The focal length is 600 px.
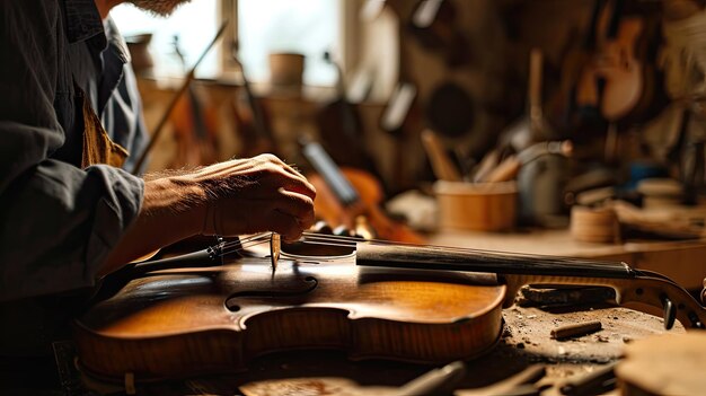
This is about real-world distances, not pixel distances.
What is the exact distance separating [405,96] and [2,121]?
3156 mm

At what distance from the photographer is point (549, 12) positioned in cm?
423

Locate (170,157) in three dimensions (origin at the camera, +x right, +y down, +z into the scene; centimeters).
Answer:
(-92, -20, 304)

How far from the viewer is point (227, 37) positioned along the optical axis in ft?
11.5

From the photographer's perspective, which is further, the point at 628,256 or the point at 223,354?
the point at 628,256

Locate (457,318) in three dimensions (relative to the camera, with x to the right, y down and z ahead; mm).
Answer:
(139, 160, 802)

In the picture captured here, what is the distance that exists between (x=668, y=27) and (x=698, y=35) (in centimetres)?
69

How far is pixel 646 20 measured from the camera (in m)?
3.48

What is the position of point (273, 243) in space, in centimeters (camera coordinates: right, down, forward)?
(-14, 8, 108)

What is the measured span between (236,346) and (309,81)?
3269 mm

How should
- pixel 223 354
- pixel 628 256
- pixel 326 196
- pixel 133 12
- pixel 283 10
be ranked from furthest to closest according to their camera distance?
pixel 283 10
pixel 133 12
pixel 326 196
pixel 628 256
pixel 223 354

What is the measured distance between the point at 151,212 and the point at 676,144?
10.3 feet

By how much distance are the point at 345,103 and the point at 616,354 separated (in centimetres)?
280

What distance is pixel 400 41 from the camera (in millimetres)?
3941

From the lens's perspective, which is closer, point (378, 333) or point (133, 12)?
point (378, 333)

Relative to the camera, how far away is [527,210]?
8.87 feet

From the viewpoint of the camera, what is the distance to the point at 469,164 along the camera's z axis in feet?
8.91

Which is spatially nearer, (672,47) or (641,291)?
(641,291)

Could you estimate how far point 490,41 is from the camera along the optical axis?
4.38m

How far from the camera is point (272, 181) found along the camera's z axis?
1.02 meters

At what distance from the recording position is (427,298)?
2.90ft

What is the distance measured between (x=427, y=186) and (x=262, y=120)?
3.77ft

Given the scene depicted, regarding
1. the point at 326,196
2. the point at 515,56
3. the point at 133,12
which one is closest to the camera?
the point at 326,196
